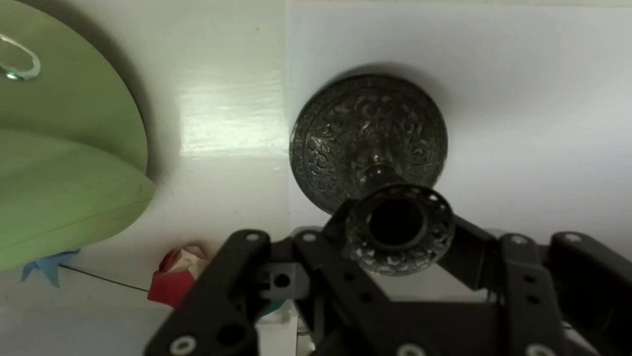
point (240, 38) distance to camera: 200 mm
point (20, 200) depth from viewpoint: 147 mm
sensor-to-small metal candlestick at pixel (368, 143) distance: 206 mm
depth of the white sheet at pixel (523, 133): 226 mm
